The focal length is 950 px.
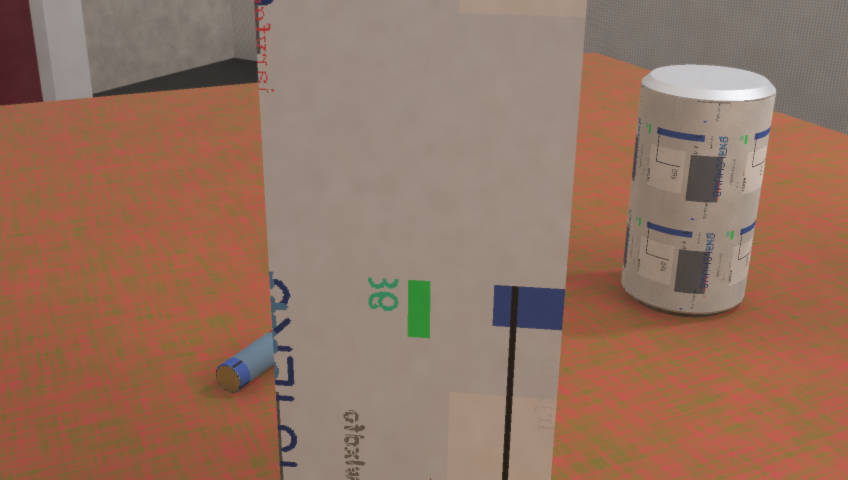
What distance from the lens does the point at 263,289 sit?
1.736ft

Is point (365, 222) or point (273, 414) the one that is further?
point (273, 414)

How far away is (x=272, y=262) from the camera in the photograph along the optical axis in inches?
10.06

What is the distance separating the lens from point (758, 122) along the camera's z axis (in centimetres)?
46.5

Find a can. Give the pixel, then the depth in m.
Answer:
(696, 187), 0.473 m

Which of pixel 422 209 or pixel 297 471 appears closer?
pixel 422 209

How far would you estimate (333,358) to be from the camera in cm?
26.5

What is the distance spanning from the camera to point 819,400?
0.43 metres

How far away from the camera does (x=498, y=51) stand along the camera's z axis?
22.7 centimetres

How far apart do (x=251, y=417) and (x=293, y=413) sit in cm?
14.6

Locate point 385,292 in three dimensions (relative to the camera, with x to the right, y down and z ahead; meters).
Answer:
(-0.010, 0.014, 0.255)

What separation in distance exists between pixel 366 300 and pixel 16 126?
26.35 inches

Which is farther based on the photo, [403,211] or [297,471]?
[297,471]

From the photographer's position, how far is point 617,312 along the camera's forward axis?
0.51 metres

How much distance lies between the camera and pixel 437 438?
0.888 ft

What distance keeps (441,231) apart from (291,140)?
45 mm

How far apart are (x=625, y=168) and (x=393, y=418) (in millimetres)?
506

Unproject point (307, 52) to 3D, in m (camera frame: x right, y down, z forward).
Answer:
(-0.028, -0.046, 0.233)
